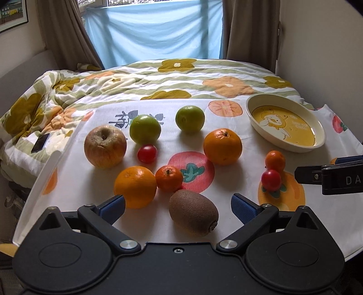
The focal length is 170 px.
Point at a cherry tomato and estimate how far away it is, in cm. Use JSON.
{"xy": [147, 153], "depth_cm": 26.2}
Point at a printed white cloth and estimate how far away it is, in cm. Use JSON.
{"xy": [227, 188], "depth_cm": 23.5}
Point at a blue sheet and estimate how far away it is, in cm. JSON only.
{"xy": [154, 32], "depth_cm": 123.0}
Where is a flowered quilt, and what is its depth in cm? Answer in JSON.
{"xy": [159, 77], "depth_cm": 98.3}
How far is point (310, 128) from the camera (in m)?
0.31
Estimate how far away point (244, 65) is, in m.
1.09
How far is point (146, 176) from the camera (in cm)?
21.0
